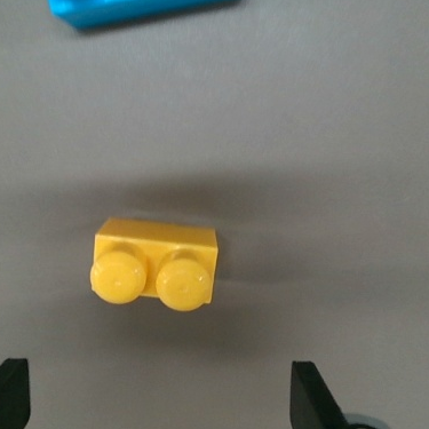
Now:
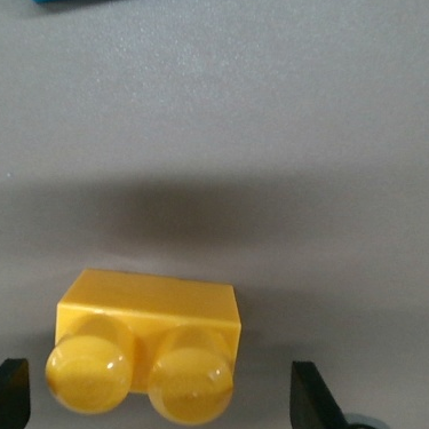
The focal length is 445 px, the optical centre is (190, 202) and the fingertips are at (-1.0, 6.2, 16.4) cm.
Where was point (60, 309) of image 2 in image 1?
[97, 238]
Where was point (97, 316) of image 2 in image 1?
[122, 242]
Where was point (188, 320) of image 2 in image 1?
[183, 246]
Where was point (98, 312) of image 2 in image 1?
[123, 240]
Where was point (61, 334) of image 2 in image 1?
[98, 253]
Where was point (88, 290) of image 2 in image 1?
[115, 227]
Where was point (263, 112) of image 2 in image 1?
[235, 105]
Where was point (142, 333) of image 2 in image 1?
[151, 254]
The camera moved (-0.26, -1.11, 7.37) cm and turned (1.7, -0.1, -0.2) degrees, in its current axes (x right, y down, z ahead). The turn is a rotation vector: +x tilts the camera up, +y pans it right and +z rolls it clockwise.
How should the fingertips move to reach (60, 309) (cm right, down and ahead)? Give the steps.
Match in image 1: (97, 238)
Lens distortion: small
With the camera's turn undone = (97, 238) rotated by (-1.7, 0.1, 0.2) degrees = (97, 251)
Disparity in y = 251 − 309 = -58 px
Pixels from centre = 251 − 202 = 49 px
Depth = (focal length × move down − pixels from centre × move ahead) / disparity = (445 × (-1.11) − 49 × 7.37) / (-58) = (-493.95 − 361.13) / (-58) = -855.08 / (-58) = 14.7 cm
Right of the camera = (x − centre x) × depth / focal length = (60 − 190) × 14.7 / 445 = -4.3 cm
Down from the camera = (y − centre y) × depth / focal length = (309 − 202) × 14.7 / 445 = 3.5 cm
From the fingertips = (right, down, depth) − fingertips = (-4.3, 3.5, 14.7) − (-1.0, 6.2, 16.4) = (-3.3, -2.7, -1.7) cm
Would closing now pinch that exact spot? no
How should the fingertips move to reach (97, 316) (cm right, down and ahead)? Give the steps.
Match in image 1: (122, 242)
Lens distortion: small
With the camera's turn undone = (122, 242) rotated by (-1.7, 0.1, 0.2) degrees = (122, 255)
Disparity in y = 255 − 316 = -61 px
Pixels from centre = 255 − 202 = 53 px
Depth = (focal length × move down − pixels from centre × move ahead) / disparity = (445 × (-1.11) − 53 × 7.37) / (-61) = (-493.95 − 390.61) / (-61) = -884.56 / (-61) = 14.5 cm
Right of the camera = (x − centre x) × depth / focal length = (97 − 190) × 14.5 / 445 = -3.0 cm
Down from the camera = (y − centre y) × depth / focal length = (316 − 202) × 14.5 / 445 = 3.7 cm
From the fingertips = (right, down, depth) − fingertips = (-3.0, 3.7, 14.5) − (-1.0, 6.2, 16.4) = (-2.0, -2.5, -1.9) cm
Would closing now pinch that exact spot? no
